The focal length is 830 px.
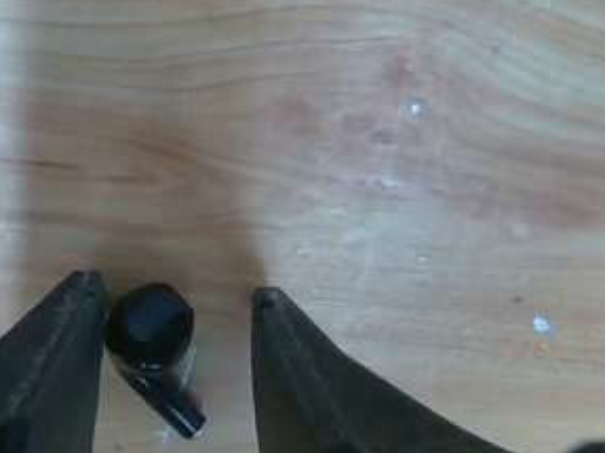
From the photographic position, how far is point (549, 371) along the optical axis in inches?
6.77

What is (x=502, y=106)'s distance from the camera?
15.1cm

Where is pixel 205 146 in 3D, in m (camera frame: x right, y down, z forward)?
(-0.017, -0.014, 0.143)

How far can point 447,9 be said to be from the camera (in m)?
0.143

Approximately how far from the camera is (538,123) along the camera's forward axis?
153 millimetres

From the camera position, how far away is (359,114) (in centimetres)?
14.6

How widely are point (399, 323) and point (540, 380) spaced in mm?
32

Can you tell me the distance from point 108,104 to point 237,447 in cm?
7.3

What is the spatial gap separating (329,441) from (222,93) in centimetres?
7.6

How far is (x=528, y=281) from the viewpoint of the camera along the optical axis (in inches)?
6.46

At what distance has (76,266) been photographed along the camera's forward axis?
146 millimetres

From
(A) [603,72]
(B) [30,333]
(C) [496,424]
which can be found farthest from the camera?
(C) [496,424]

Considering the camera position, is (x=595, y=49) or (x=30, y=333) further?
(x=595, y=49)

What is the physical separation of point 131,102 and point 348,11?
40mm

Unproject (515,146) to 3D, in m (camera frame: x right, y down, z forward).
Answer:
(0.037, -0.014, 0.154)

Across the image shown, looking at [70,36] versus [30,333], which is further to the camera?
[70,36]

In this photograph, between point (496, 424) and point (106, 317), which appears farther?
point (496, 424)

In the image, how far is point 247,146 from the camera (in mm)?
144

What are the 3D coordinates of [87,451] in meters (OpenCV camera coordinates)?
(-0.034, 0.036, 0.129)

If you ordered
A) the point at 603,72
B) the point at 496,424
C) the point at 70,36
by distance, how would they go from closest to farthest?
the point at 70,36 → the point at 603,72 → the point at 496,424

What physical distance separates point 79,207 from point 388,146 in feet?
0.184

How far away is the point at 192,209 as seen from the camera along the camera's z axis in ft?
0.481

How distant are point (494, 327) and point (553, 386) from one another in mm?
19
